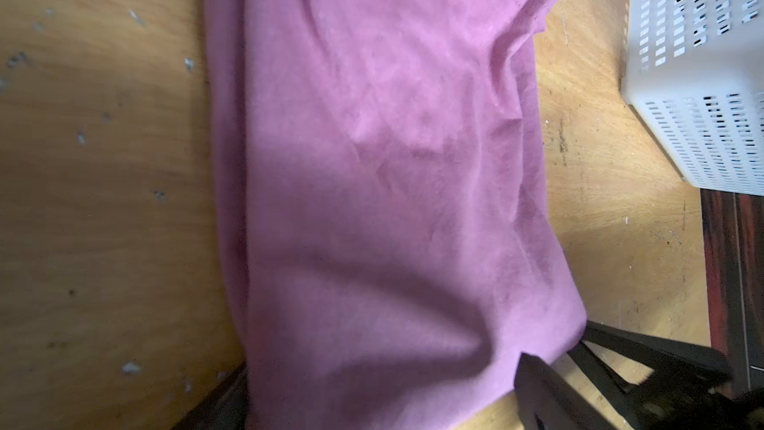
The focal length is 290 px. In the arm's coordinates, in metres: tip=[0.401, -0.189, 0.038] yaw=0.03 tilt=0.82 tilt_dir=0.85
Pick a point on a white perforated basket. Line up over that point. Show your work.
White perforated basket: pixel (704, 75)
Going straight down, the gripper lands at: (343, 343)
Gap right in the image ≈ 0.287 m
Gap up in the image ≈ 0.160 m
Image right, in the arm's axes = (cos(yaw), sin(yaw)) = (cos(0.03), sin(0.03)) = (1.000, 0.030)
Image up, in the arm's axes = (-sin(yaw), cos(yaw)) = (-0.030, 1.000)
Move = gap right × image right + gap up × image up = 0.287 × (1.000, 0.030) + 0.160 × (-0.030, 1.000) = (0.282, 0.169) m
Target = tip + move = (0.401, -0.189) + (0.282, 0.169) = (0.683, -0.020) m
Distance to move = √(0.282² + 0.169²) = 0.329 m
Lined up before moving (within 0.02 m)? 0.329 ≥ 0.02, so no
